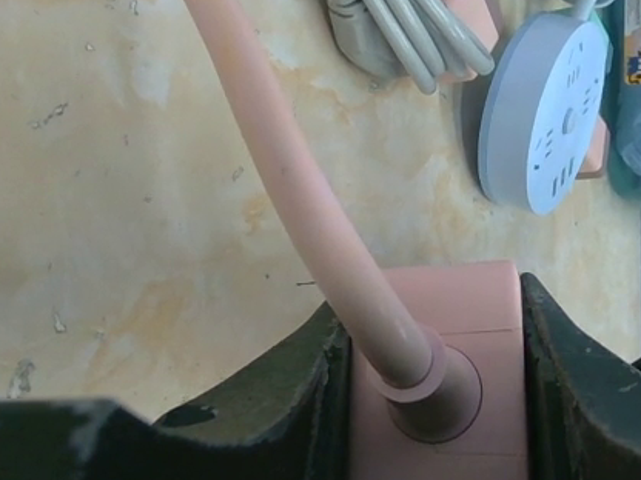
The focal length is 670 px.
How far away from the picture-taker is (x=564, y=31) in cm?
30.9

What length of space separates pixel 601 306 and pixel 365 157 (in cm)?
33.8

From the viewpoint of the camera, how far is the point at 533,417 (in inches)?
3.68

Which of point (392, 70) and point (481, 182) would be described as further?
point (481, 182)

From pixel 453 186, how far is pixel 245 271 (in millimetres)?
144

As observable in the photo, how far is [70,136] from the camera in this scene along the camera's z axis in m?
0.182

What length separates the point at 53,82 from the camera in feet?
0.582

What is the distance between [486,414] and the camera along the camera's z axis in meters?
0.098

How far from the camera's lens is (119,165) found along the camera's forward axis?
0.631 feet

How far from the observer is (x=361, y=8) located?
0.236 meters

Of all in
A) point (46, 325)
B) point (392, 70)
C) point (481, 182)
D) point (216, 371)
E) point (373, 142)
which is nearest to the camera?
point (46, 325)

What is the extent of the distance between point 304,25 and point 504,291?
170 millimetres

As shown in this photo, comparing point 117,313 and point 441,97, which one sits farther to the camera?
point 441,97

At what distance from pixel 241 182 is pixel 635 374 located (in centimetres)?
16.1

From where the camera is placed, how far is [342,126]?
0.869ft

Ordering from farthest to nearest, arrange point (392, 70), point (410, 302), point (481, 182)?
1. point (481, 182)
2. point (392, 70)
3. point (410, 302)

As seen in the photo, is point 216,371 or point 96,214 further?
point 216,371

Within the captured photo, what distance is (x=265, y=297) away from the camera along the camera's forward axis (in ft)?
0.767

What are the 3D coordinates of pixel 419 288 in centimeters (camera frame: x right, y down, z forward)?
(1.6, 0.8, 10.9)

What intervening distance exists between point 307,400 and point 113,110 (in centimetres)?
13.4

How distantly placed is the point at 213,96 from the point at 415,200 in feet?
0.398

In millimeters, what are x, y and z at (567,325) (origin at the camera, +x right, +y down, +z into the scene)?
(40, 14, 103)

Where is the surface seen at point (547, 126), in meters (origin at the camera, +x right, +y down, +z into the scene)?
(0.114, -0.057, 0.318)
